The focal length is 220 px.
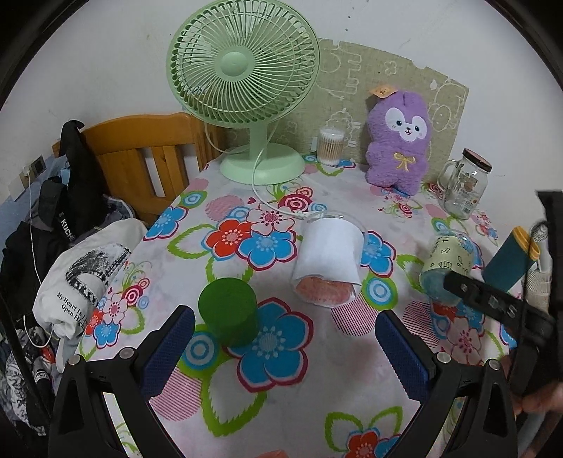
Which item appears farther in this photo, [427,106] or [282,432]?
[427,106]

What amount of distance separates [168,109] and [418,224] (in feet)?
2.147

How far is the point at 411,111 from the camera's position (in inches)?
12.40

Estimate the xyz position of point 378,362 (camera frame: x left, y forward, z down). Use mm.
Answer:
(-95, 178, 116)

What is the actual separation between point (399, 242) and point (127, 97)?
796mm

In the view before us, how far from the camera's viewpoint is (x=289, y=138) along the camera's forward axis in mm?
477

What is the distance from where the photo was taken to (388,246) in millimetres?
288

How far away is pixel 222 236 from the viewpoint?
288mm

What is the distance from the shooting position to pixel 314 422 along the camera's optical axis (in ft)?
0.459

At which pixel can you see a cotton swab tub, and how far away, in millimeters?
[331, 146], 420 millimeters

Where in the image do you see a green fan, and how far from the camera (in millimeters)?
(246, 70), 205 millimeters

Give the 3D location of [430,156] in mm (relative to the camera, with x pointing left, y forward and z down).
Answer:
(-368, 413, -222)

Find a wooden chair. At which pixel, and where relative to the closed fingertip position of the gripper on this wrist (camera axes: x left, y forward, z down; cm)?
[141,159], offset (45.8, 41.6, -31.5)

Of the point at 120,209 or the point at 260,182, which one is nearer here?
the point at 260,182

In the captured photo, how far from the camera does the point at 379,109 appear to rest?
1.100 ft

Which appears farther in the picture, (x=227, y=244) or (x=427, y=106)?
(x=427, y=106)

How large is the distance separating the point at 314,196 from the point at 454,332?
0.996ft

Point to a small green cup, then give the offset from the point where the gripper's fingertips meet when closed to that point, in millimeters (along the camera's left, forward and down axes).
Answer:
[229, 310], offset (44, 37, 18)

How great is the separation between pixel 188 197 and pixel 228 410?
12.93 inches

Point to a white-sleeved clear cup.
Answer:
(329, 262)

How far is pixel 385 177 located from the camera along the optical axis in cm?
38.0

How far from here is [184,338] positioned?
0.314 ft
